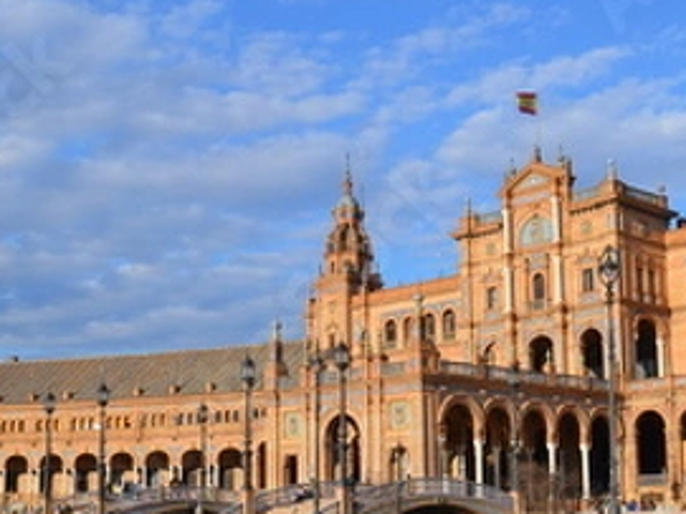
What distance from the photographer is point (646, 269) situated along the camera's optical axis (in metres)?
80.1

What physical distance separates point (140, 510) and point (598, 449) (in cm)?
3092

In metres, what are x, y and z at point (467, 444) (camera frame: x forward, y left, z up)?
(73.62, -7.77, -11.75)

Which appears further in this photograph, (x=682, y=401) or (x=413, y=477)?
(x=682, y=401)

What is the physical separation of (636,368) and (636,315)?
11.5 ft

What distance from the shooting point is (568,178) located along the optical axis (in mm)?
80899

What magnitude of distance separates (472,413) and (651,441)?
54.0 feet

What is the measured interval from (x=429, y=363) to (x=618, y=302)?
17.4m

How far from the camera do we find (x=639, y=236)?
262 feet

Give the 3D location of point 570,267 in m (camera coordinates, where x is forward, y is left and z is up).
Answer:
(79.50, -15.20, -0.73)

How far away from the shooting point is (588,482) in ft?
244

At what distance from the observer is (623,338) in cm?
7664

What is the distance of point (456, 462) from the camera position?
237 feet

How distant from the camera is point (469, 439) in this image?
242ft

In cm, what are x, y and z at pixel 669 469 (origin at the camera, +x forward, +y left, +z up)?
(7108, -1971, -1286)

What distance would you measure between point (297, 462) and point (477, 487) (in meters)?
20.6

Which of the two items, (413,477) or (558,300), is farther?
(558,300)

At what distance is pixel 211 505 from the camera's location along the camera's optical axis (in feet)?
225

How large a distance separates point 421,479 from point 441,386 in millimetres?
10209

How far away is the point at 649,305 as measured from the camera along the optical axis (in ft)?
259
